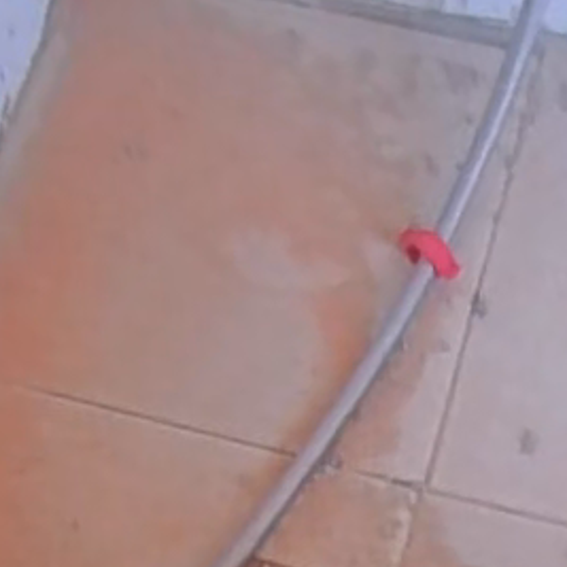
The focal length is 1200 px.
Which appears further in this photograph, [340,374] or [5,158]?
[5,158]

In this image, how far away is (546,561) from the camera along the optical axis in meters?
0.599

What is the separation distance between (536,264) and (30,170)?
303 mm

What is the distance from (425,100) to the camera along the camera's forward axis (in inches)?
29.02

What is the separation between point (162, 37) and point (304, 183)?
0.450ft

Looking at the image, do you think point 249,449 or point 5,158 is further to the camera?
point 5,158

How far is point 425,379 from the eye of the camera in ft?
2.154

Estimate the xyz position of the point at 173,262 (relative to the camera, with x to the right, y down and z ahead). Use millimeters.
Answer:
(-62, -11, 701)

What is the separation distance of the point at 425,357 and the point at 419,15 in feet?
0.717

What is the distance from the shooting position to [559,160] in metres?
0.705

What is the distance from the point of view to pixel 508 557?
1.976 ft

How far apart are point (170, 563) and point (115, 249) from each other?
190 mm

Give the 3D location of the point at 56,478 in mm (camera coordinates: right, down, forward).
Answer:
(-119, 103, 638)

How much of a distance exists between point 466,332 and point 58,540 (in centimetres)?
24.6

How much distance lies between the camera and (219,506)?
63.3 cm

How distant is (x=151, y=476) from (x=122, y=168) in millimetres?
196

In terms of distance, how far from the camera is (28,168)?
0.742 meters

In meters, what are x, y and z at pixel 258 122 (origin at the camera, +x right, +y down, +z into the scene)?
(-0.014, -0.096, 0.743)

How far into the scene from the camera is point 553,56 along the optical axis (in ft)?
2.417

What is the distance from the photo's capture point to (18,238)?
718 millimetres
